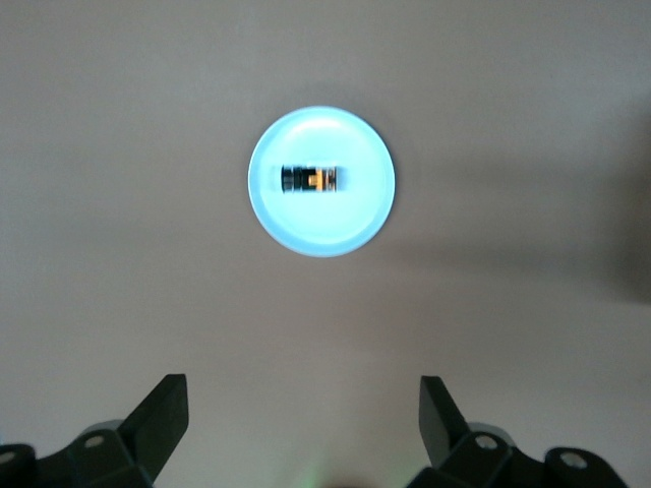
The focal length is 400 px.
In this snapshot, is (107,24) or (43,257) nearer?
(107,24)

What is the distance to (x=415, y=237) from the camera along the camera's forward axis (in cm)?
51.6

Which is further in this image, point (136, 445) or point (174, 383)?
point (174, 383)

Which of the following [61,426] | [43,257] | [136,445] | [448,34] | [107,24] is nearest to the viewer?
[136,445]

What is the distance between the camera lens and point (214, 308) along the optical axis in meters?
0.585

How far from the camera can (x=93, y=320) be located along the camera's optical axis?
24.35 inches

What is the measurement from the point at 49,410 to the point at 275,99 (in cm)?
66.3

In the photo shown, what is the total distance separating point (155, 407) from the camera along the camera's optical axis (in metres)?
0.123

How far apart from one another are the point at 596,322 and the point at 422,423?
0.491 metres

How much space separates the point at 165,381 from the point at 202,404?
0.560m

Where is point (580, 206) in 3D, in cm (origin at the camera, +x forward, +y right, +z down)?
(47.9, 30.8, -5.1)

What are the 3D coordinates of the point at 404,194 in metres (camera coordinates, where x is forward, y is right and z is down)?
(0.502, 0.096, -0.068)

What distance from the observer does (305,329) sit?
0.575m

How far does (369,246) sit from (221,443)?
0.428 m

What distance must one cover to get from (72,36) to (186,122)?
0.176 m

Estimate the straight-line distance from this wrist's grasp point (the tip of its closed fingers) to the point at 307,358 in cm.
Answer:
43.8

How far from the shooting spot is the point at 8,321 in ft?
2.099

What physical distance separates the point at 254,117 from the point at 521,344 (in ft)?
1.536

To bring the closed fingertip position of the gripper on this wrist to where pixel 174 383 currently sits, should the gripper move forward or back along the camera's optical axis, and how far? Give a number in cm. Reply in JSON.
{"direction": "back", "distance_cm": 2.5}

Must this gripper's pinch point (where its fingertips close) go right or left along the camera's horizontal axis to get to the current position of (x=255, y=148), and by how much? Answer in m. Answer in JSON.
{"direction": "left", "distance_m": 0.080}

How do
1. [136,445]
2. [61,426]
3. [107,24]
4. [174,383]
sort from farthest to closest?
[61,426] → [107,24] → [174,383] → [136,445]

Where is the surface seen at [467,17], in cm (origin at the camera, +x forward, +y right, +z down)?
(43.6, 15.5, -25.7)

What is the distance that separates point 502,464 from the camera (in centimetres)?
9.6

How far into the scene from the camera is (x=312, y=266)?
54.6 centimetres

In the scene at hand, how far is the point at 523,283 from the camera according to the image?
515 millimetres

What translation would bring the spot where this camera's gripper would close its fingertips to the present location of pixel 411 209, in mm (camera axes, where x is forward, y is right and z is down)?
(342, 116, -112)

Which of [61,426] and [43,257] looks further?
[61,426]
